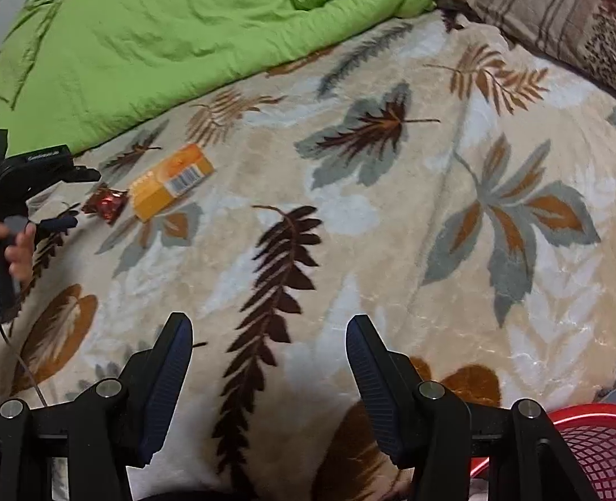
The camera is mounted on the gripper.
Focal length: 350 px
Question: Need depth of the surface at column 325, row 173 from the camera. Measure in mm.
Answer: Maybe 322 mm.

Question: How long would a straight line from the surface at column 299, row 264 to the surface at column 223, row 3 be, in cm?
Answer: I get 55.4 cm.

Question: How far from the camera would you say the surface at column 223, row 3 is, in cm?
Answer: The camera is 51.9 cm from the surface at column 223, row 3.

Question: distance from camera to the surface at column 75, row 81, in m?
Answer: Maybe 0.514 m.

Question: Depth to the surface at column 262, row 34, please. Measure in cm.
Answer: About 49.6 cm.

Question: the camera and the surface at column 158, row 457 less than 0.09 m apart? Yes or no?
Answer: no

